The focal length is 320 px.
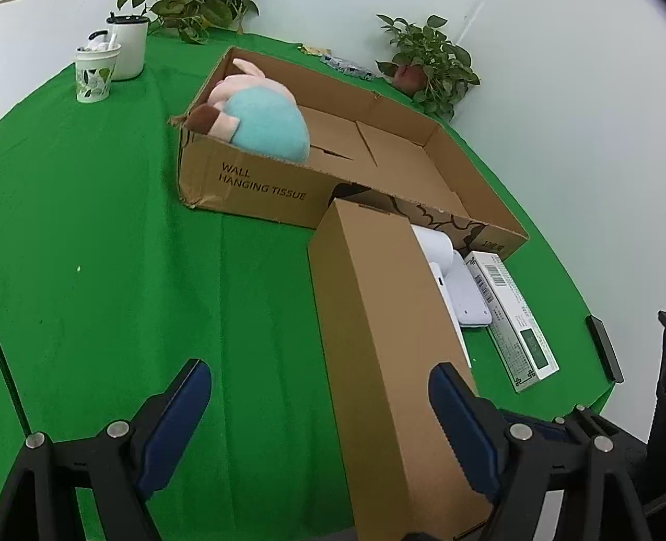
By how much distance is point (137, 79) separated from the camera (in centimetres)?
39.9

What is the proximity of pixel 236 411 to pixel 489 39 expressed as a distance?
4.907ft

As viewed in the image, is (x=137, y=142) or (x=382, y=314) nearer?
(x=382, y=314)

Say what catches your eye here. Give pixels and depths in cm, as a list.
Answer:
- shallow cardboard box (264, 185): 26.7 cm
- long brown carton (384, 331): 19.8 cm

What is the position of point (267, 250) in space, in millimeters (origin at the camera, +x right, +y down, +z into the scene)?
(-57, -17, 279)

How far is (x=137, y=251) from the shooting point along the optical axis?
0.22 metres

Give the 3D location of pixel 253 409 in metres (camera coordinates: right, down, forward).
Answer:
(-0.050, 0.088, 0.186)

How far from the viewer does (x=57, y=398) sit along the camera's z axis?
5.05 inches

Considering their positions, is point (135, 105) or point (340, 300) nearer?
point (340, 300)

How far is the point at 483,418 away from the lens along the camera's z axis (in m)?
0.09

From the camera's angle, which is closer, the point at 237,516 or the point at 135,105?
the point at 237,516

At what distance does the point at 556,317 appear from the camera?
1.522 ft

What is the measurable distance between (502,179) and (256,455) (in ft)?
3.61

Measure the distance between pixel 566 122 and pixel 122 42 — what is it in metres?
1.13

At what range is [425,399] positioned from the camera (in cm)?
17.6

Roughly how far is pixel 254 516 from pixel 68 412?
0.13m

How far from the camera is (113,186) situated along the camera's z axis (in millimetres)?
246

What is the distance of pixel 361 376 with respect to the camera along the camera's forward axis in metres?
0.19
